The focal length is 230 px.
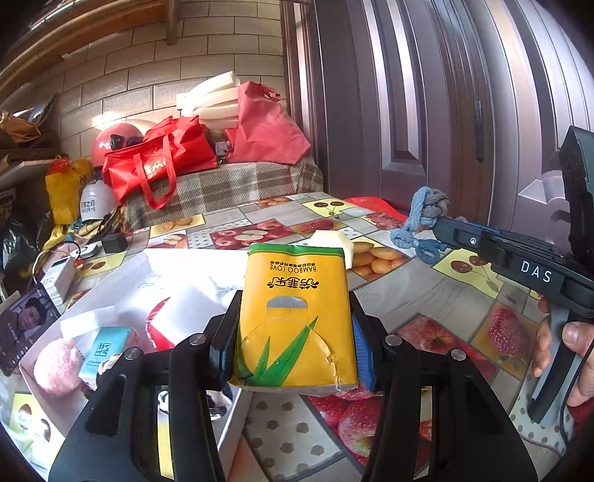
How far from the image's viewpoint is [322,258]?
0.367ft

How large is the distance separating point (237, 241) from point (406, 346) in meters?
0.412

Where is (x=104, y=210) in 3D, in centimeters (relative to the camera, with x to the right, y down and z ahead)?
(-72.5, -12.4, 64.8)

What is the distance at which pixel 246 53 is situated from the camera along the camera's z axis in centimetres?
86.4

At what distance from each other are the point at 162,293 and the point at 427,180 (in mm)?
782

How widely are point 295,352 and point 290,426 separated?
103 mm

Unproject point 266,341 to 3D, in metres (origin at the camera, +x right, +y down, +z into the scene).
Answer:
(-0.011, 0.039, 0.084)

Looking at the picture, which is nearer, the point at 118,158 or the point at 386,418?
the point at 386,418

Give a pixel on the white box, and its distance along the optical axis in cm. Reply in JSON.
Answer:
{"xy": [123, 273], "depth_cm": 29.3}

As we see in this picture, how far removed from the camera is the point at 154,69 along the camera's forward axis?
703 millimetres

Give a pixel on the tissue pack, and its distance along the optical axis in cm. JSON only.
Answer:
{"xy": [294, 311], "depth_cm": 9.3}

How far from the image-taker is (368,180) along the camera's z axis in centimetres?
91.6

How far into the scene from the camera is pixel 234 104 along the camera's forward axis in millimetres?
726

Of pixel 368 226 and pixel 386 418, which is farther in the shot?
pixel 368 226

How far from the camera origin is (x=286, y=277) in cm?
10.4

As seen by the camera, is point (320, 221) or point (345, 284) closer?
point (345, 284)

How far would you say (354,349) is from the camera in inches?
3.34

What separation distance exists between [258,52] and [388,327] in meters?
1.314

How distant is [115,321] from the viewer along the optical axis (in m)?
0.220
